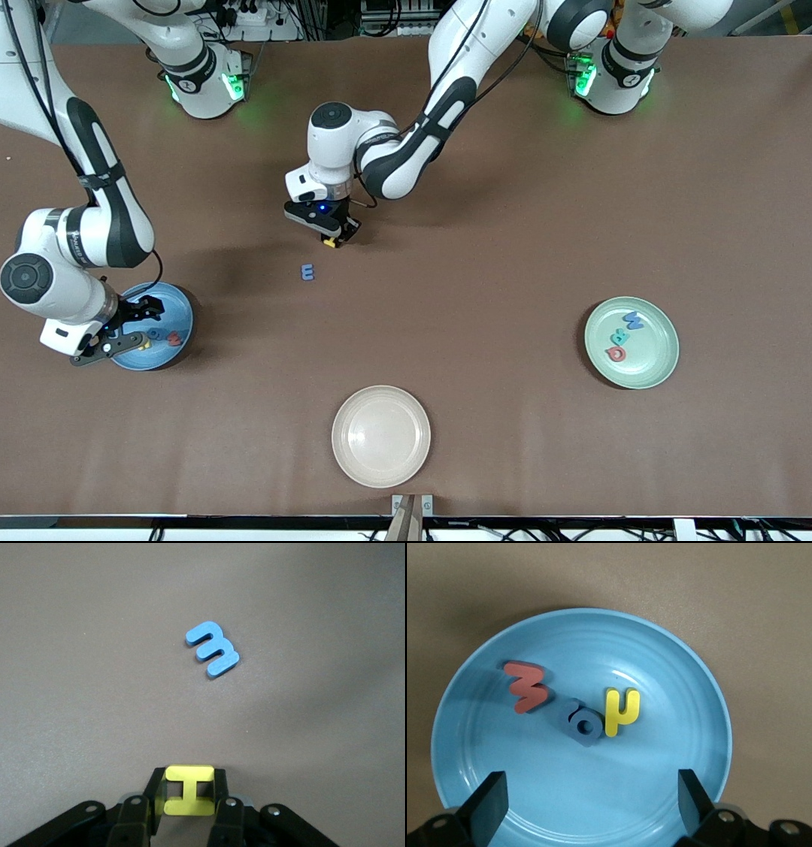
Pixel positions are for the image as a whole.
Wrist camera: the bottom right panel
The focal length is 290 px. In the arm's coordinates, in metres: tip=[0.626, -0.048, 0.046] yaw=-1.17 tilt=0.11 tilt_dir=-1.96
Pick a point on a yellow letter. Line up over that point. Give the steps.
Yellow letter: at (612, 717)
Where the gripper would land: (591, 743)
Gap right in the picture ≈ 0.014 m
Gap up in the picture ≈ 0.019 m
Picture right, in the arm's axes = (cos(yaw), sin(yaw)) = (cos(-1.17), sin(-1.17)) = (0.390, -0.921)
Picture up, in the arm's axes = (-sin(yaw), cos(yaw)) = (0.921, 0.390)
Move = gap right × picture right + gap up × picture up = 0.014 × (0.390, -0.921) + 0.019 × (0.921, 0.390) = (0.023, -0.005) m
Goal = tip + move = (0.626, -0.048) + (0.023, -0.005) = (0.649, -0.053) m
Length of the move = √(0.023² + (-0.005)²) = 0.024 m
Lined up before moving (within 0.02 m)? 0.024 ≥ 0.02, so no
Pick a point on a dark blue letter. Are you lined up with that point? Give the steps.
Dark blue letter: at (581, 724)
Where the gripper would land: (591, 743)
Gap right in the picture ≈ -0.007 m
Gap up in the picture ≈ 0.013 m
Picture right, in the arm's axes = (cos(yaw), sin(yaw)) = (cos(-1.17), sin(-1.17)) = (0.390, -0.921)
Picture up, in the arm's axes = (-sin(yaw), cos(yaw)) = (0.921, 0.390)
Move = gap right × picture right + gap up × picture up = -0.007 × (0.390, -0.921) + 0.013 × (0.921, 0.390) = (0.009, 0.012) m
Goal = tip + move = (0.626, -0.048) + (0.009, 0.012) = (0.635, -0.036) m
Length of the move = √(0.009² + 0.012²) = 0.015 m
Lined up (within 0.02 m)? 0.015 < 0.02, so yes
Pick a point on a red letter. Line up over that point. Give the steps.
Red letter: at (525, 687)
Where the gripper would land: (591, 743)
Gap right in the picture ≈ -0.042 m
Gap up in the picture ≈ 0.042 m
Picture right, in the arm's axes = (cos(yaw), sin(yaw)) = (cos(-1.17), sin(-1.17)) = (0.390, -0.921)
Picture up, in the arm's axes = (-sin(yaw), cos(yaw)) = (0.921, 0.390)
Move = gap right × picture right + gap up × picture up = -0.042 × (0.390, -0.921) + 0.042 × (0.921, 0.390) = (0.022, 0.055) m
Goal = tip + move = (0.626, -0.048) + (0.022, 0.055) = (0.648, 0.007) m
Length of the move = √(0.022² + 0.055²) = 0.059 m
Lined up before moving (within 0.02 m)? 0.059 ≥ 0.02, so no
